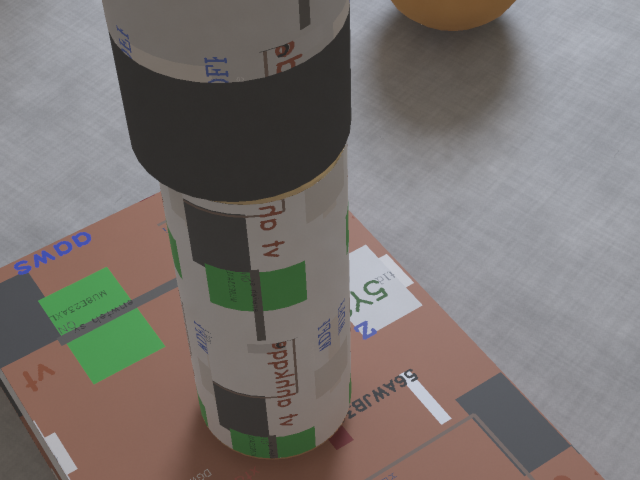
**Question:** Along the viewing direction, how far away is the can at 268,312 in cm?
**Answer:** Around 35.3 cm.

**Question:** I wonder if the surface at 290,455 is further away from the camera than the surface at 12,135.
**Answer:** No

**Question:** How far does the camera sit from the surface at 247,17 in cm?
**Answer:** Close to 27.0 cm.

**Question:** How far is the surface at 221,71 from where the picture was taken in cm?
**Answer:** The surface at 221,71 sits about 28.0 cm away.

